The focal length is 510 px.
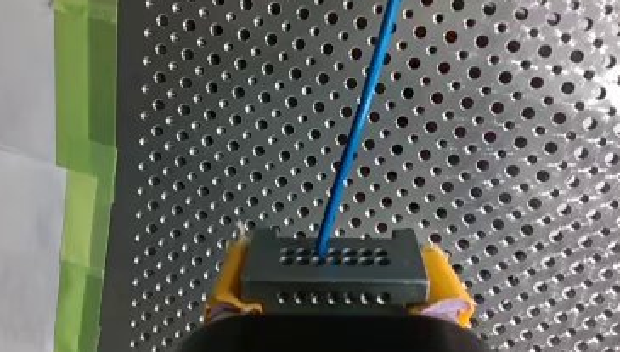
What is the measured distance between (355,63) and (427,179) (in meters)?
0.096

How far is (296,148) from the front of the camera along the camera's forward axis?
37.7 centimetres

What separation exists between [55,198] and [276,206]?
7.26 inches

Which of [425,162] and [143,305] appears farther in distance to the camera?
[143,305]

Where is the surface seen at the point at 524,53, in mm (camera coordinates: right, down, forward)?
(139, -79, 329)

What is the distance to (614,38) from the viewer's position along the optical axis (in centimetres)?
31.7

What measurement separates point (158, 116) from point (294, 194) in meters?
0.118

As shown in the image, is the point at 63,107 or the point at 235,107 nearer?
the point at 235,107

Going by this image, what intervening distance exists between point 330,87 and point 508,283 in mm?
193

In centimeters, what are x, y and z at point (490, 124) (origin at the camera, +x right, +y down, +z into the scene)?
(12.2, -3.5, 34.4)

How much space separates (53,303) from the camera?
17.92 inches

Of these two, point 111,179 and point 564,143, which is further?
point 111,179

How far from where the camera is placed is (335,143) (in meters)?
0.369

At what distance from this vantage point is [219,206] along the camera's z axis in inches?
15.73

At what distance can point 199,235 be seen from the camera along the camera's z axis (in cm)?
41.3

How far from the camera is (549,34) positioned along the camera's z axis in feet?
1.062

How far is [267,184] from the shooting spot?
1.270 feet

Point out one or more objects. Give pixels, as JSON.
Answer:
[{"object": "blue cable", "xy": [360, 121]}, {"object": "grey connector", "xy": [333, 261]}]
